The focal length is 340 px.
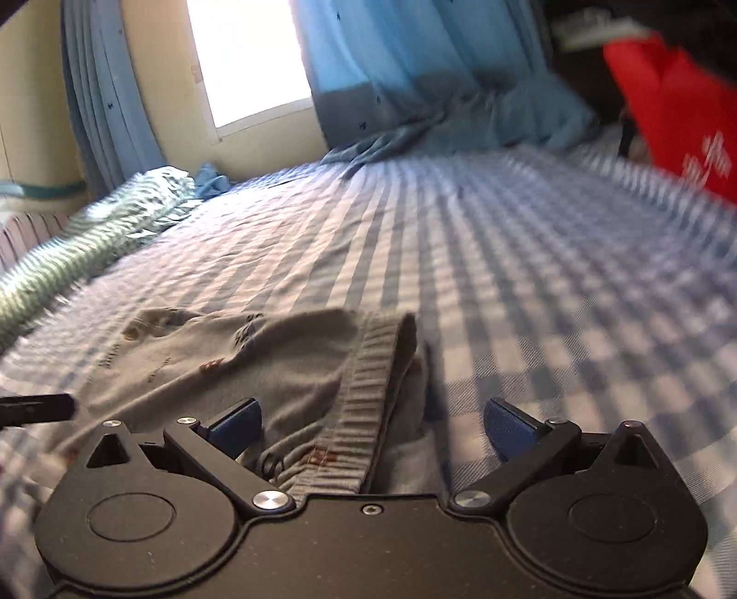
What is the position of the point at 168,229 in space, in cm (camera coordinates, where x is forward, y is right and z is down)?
(87.4, -61.0, -25.9)

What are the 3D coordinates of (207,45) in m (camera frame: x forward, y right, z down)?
(1.024, -0.728, -1.186)

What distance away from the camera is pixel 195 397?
16.6 cm

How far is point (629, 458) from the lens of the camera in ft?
0.22

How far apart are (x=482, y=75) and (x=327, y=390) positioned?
1.37m

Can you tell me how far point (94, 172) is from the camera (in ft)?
3.82

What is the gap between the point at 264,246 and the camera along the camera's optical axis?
1.557 feet

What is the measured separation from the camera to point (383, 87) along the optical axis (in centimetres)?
111.2

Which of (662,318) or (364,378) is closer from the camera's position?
(364,378)

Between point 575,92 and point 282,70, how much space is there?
1.10 metres

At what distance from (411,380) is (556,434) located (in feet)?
0.29

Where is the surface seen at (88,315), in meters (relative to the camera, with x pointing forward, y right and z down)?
(0.452, -0.500, -0.001)

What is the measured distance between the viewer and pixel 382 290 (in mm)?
286

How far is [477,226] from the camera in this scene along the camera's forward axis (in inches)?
14.31

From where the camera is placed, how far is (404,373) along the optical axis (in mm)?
159

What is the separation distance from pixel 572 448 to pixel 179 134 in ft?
5.64

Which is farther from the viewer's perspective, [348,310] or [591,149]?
[591,149]

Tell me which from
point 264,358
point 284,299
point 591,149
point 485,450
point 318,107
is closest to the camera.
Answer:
point 485,450

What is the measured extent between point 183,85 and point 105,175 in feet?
1.85

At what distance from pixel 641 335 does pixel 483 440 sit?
0.427 ft

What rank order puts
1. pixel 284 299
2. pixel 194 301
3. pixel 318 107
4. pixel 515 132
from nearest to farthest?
pixel 284 299 → pixel 194 301 → pixel 515 132 → pixel 318 107

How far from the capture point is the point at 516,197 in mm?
427
